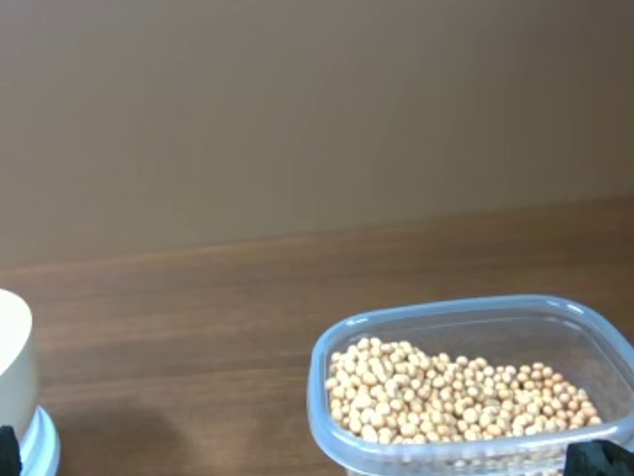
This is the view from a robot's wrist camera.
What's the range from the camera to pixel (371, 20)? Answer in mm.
547 mm

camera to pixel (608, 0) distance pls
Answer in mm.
548 mm

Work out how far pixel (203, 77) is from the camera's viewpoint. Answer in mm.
563 mm

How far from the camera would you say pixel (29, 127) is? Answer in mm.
576 mm

